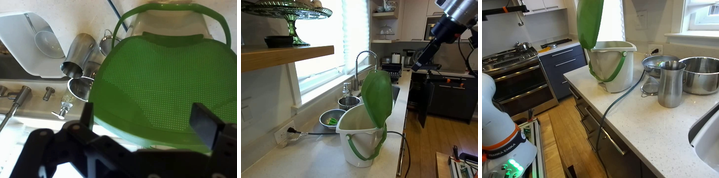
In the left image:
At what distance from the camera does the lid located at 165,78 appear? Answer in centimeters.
Around 30.0 cm.
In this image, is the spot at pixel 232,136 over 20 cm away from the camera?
No.
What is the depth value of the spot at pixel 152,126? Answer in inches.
Around 10.6 in.
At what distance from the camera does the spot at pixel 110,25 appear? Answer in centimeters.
Around 62.2 cm.
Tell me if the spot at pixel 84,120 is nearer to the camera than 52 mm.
No.
